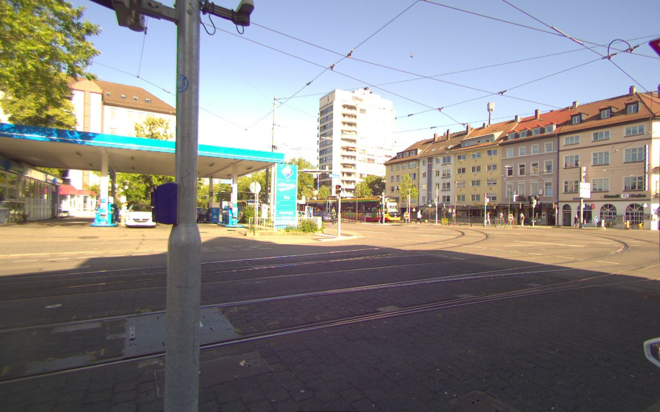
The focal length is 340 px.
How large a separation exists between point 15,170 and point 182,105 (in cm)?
3105

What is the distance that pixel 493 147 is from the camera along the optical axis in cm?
6745

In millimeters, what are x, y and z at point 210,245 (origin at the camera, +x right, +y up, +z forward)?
(-4753, -1400, 13178)

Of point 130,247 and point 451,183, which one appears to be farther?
point 451,183

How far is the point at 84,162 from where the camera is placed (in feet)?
91.2

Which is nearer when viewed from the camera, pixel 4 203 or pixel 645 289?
pixel 645 289

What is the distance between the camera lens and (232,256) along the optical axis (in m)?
9.54

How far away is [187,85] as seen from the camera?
1.64 meters

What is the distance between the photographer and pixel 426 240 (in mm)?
15236

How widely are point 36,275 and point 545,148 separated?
224 feet

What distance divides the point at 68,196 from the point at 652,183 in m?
77.3

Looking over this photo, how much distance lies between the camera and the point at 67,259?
912 cm

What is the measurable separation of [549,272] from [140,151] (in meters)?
23.1

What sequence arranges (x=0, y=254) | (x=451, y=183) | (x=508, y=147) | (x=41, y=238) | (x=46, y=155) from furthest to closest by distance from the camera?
(x=451, y=183), (x=508, y=147), (x=46, y=155), (x=41, y=238), (x=0, y=254)

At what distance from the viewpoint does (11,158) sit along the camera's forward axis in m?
25.9

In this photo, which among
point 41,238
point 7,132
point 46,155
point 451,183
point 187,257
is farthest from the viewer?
point 451,183

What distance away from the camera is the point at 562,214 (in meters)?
55.4

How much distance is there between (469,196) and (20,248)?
69.5 metres

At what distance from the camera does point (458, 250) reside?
11.6 meters

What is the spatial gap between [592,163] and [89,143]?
61332mm

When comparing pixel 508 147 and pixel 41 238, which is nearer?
pixel 41 238

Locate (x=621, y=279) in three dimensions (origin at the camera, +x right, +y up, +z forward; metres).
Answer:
(6.08, -1.44, 7.12)

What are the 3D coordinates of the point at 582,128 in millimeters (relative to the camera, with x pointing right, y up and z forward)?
(38207, 11795, 51681)
